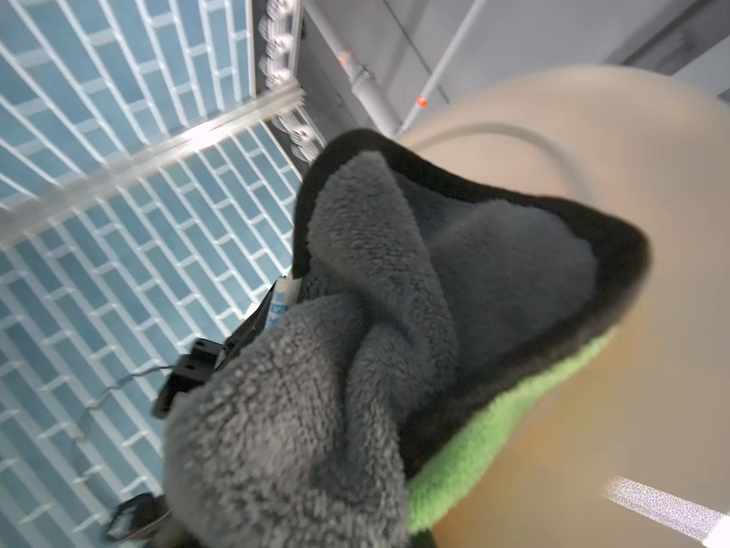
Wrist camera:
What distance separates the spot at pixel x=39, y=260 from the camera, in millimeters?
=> 566
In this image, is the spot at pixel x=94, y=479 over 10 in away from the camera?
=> yes
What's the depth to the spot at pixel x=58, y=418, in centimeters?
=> 53.3
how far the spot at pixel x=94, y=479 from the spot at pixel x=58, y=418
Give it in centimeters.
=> 11.5
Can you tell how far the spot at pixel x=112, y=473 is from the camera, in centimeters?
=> 54.1
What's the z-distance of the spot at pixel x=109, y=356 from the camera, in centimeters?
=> 57.1
